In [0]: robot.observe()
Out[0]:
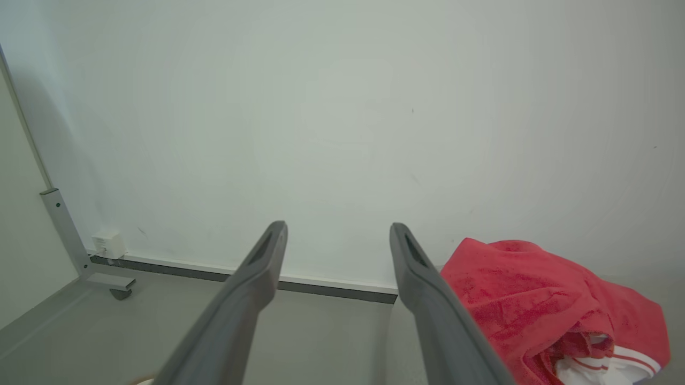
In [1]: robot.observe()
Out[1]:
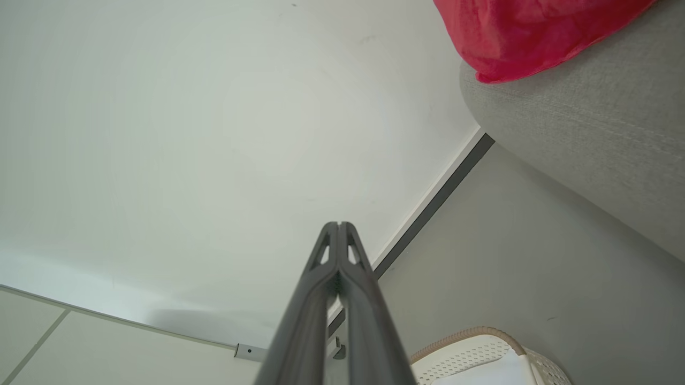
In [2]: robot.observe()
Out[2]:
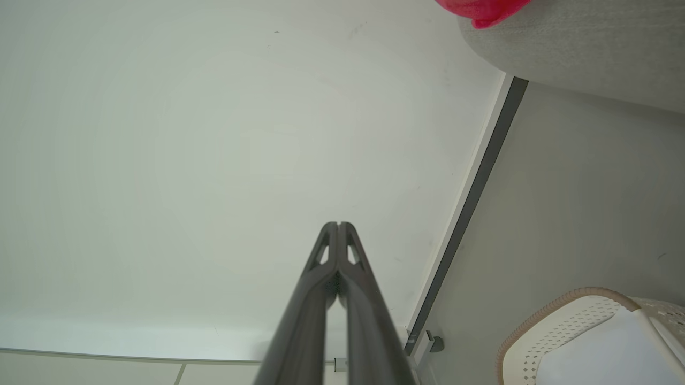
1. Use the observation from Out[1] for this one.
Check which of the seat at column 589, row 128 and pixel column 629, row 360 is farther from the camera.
pixel column 629, row 360
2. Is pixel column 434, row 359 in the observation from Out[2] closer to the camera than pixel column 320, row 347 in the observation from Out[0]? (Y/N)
N
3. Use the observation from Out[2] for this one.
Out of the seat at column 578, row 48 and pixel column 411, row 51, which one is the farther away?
pixel column 411, row 51
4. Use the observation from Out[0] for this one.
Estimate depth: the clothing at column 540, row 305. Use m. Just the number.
0.242
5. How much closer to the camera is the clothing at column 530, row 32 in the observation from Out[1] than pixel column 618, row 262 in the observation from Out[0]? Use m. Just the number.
0.465
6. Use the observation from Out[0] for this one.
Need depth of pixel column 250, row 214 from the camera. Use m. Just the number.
0.792
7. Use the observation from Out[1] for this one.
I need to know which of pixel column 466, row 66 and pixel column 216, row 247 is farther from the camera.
pixel column 216, row 247
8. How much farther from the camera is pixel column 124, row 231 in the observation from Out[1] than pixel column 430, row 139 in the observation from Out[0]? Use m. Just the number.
0.153
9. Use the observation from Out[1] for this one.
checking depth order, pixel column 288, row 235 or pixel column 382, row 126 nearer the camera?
pixel column 382, row 126
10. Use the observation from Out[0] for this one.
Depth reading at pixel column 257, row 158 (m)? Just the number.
0.711
